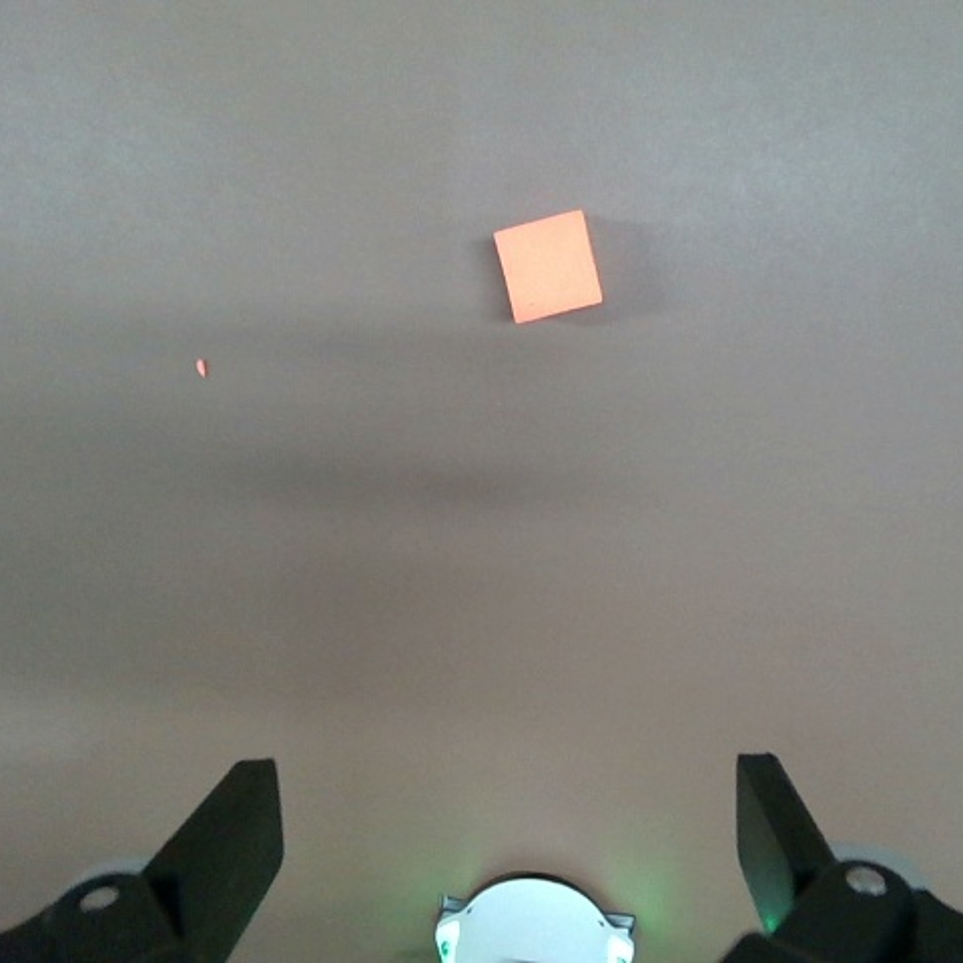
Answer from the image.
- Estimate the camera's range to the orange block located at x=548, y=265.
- 50.9 centimeters
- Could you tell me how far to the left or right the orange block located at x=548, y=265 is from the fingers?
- 0.6 centimeters right
